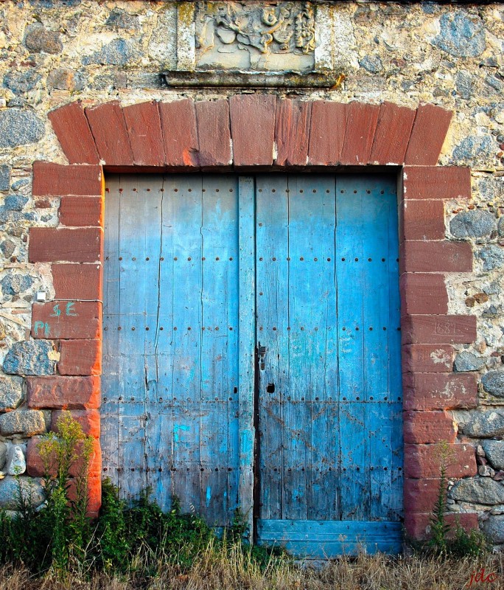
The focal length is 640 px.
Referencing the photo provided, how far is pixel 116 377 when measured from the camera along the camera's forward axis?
4352 millimetres

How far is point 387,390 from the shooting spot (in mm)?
4352

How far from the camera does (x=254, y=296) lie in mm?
4426

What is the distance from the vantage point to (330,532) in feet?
14.0

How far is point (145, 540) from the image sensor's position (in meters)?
3.95

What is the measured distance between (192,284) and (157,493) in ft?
4.66

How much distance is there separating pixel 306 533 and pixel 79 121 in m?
3.10

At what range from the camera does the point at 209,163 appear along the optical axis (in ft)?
14.1

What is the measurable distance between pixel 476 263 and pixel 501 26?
1657mm

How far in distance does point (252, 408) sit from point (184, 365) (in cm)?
54

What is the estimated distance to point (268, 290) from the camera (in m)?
4.45

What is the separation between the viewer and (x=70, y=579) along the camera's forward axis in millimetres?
3543

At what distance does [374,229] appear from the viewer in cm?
450

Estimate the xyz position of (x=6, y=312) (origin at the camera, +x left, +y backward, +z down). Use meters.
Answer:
(1.58, -4.14, 0.11)

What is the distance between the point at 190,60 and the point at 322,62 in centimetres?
89

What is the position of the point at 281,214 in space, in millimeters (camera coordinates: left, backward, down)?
(-209, -4520, -566)

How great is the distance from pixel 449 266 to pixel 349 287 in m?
0.68

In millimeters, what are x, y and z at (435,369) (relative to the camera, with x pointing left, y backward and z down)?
(-1174, -4129, 475)
